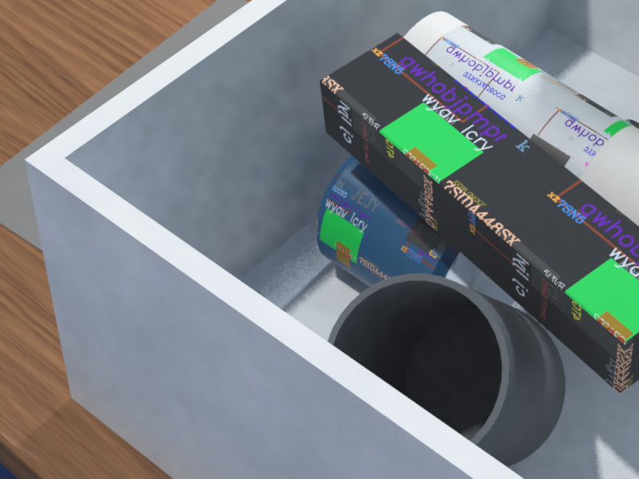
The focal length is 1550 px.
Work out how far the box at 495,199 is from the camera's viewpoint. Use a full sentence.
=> In this image, the depth of the box at 495,199 is roughly 67.1 centimeters.
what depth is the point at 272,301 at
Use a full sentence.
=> The picture puts the point at 272,301 at a depth of 81.7 centimeters.
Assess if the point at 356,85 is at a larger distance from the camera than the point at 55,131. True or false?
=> False
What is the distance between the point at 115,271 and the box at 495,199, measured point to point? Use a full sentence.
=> The 3D distance between the point at 115,271 and the box at 495,199 comes to 16.6 centimeters.
